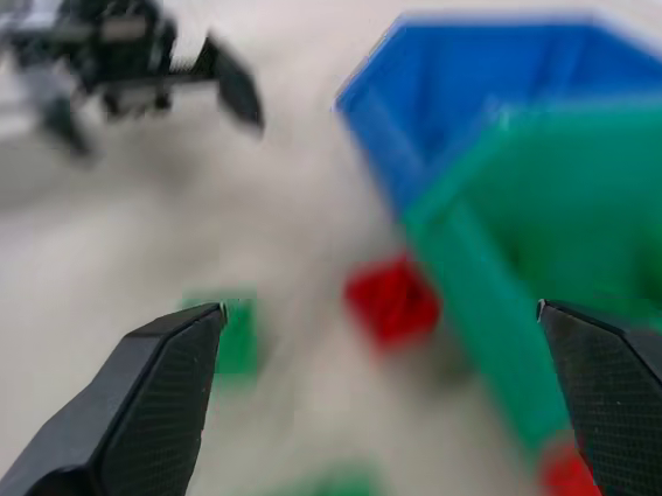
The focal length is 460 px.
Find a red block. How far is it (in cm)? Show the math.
Pixel: (390, 298)
Endpoints: (370, 267), (417, 337)
Span in pixels = √((417 - 370)² + (337 - 267)²) = 84 px
Real span ≈ 4.2 cm
Depth = focal length · real span / span in pixels = 460 · 4.2 / 84 = 23.0 cm
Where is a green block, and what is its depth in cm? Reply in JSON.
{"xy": [237, 343], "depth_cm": 20.0}
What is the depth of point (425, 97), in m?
0.303
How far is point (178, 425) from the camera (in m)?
0.074
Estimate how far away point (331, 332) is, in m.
0.226
